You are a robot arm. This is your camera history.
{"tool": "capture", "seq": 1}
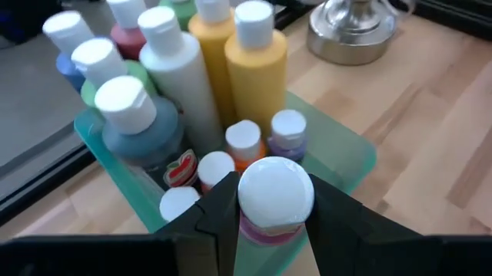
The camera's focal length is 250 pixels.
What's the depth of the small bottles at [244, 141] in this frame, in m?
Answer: Depth: 0.189 metres.
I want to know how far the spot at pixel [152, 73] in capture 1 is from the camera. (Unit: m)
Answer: Close to 0.191 metres.
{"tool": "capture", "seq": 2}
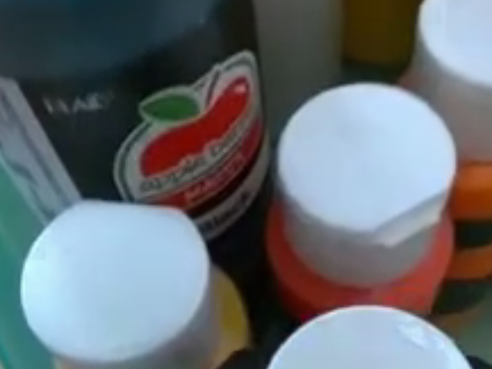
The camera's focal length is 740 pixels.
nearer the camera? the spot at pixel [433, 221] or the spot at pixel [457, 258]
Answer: Pretty sure it's the spot at pixel [433, 221].
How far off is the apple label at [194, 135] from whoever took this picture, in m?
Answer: 0.113 metres or so.
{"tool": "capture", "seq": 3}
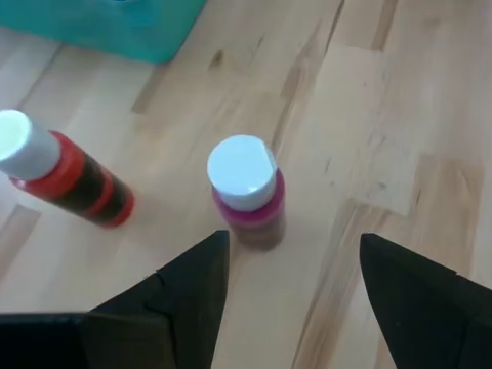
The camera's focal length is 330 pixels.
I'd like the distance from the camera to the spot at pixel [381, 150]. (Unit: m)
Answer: The camera is 0.231 metres from the spot at pixel [381, 150].
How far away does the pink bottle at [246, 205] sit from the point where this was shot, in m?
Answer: Roughly 0.138 metres.
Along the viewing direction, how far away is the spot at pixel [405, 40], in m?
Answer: The depth is 0.263 metres.
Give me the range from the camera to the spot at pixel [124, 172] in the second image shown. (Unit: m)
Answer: It's roughly 0.113 metres from the lens.
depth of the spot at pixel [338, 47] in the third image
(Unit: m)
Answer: The spot at pixel [338, 47] in the third image sits about 0.268 metres away.
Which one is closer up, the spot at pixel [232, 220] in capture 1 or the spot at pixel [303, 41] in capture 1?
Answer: I'd say the spot at pixel [232, 220] in capture 1.
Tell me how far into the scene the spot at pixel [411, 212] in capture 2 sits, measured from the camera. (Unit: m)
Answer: It's about 0.107 metres away.
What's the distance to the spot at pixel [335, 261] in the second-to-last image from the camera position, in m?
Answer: 0.113 metres, roughly.
